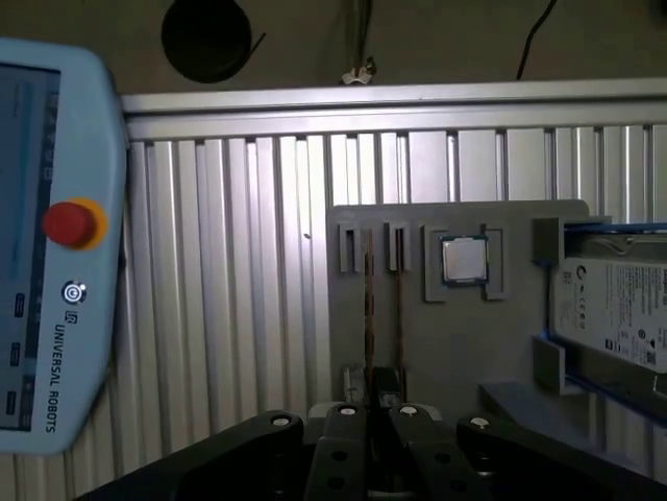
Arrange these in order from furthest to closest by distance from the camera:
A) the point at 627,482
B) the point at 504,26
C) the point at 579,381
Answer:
the point at 504,26, the point at 579,381, the point at 627,482

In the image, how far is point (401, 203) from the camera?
32.5 centimetres

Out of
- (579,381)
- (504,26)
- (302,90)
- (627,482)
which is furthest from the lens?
(504,26)

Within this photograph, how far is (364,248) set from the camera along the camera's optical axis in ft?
1.04

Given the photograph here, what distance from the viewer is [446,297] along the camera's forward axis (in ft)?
1.05

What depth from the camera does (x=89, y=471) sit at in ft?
1.09

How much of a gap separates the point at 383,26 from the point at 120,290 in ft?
3.53

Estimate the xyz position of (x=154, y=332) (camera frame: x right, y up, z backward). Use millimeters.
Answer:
(-143, -62, -327)

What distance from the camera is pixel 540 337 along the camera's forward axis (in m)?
0.32

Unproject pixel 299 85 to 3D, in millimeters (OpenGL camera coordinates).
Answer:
(-95, 468, -1133)

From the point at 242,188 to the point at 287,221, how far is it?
1.73 inches

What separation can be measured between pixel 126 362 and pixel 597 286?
1.141 feet

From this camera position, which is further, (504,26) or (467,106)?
(504,26)

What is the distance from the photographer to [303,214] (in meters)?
0.33

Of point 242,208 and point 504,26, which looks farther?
point 504,26

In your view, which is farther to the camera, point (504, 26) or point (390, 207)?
point (504, 26)

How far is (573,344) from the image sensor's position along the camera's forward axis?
290mm

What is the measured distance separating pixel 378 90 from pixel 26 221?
0.28 m

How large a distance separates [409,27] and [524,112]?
3.122 feet

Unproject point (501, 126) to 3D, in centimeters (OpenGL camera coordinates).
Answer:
(13.3, 10.1, -32.5)

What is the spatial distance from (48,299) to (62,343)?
0.110 ft

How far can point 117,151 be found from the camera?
290mm

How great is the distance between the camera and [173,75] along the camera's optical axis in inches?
44.52
